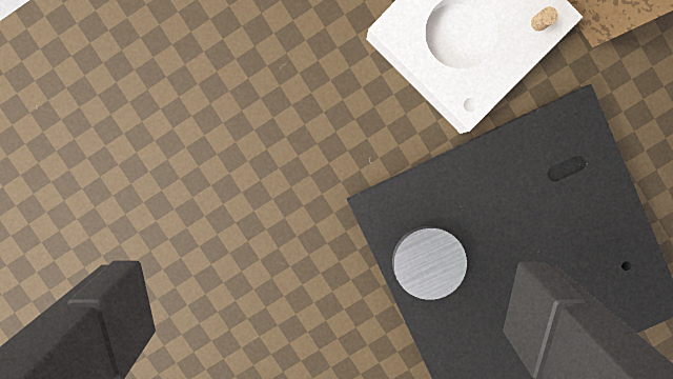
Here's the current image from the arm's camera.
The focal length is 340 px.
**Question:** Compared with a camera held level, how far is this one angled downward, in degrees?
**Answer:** 86

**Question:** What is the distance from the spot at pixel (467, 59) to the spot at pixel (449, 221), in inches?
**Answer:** 4

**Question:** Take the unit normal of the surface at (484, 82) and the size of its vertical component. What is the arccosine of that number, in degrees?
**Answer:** 0

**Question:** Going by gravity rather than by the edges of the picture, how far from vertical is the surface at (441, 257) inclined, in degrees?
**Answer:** 90

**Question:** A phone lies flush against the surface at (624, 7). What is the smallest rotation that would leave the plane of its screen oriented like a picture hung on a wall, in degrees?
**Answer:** 0

